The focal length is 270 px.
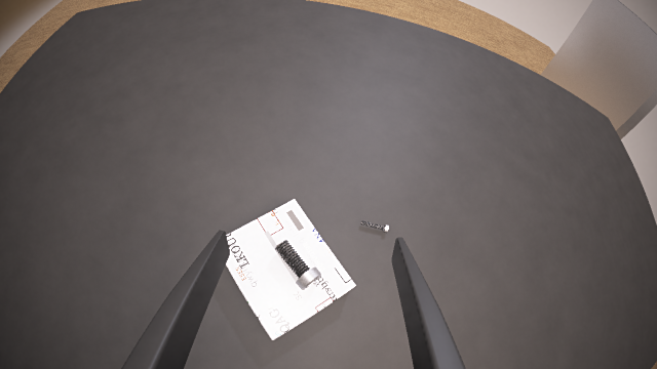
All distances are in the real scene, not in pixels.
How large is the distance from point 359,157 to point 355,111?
0.070m

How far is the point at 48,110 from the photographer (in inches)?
9.84

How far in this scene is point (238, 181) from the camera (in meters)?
0.251

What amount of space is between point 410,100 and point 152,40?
0.431 m

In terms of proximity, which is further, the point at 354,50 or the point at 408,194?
the point at 354,50

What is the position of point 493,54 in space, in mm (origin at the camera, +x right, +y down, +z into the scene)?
(399, -314, 527)

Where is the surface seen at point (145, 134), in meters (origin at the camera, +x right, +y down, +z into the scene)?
(-0.208, -0.056, 0.259)

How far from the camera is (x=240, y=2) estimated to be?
1.465ft

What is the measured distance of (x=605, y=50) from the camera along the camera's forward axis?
685 millimetres

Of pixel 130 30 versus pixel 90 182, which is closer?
pixel 90 182

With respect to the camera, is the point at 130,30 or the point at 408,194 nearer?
the point at 408,194

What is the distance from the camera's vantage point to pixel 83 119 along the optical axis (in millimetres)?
254

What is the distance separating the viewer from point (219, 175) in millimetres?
251

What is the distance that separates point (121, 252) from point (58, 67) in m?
0.439

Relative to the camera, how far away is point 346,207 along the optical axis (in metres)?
0.257

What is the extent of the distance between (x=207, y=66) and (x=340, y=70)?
18.7 cm

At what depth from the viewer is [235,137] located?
0.906 feet

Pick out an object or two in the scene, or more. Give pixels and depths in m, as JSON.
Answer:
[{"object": "bolt", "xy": [298, 265], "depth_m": 0.186}, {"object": "box", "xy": [275, 276], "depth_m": 0.192}]
